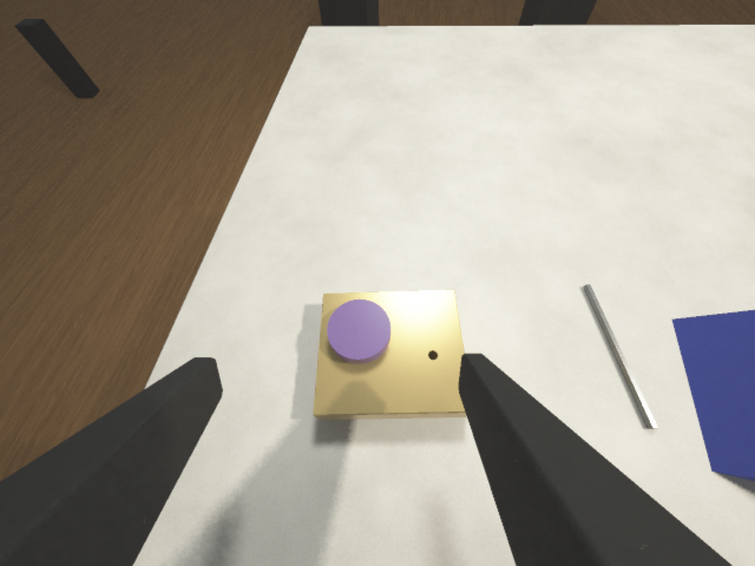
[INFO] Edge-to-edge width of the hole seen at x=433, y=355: 0.005m
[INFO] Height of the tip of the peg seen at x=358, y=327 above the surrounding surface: 0.008m
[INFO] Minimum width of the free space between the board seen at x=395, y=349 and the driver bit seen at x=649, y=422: 0.080m
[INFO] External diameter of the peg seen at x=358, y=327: 0.031m
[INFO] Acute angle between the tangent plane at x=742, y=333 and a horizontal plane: 46°
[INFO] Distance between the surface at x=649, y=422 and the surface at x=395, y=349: 0.122m
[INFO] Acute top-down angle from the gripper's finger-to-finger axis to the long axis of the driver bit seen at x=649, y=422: 88°
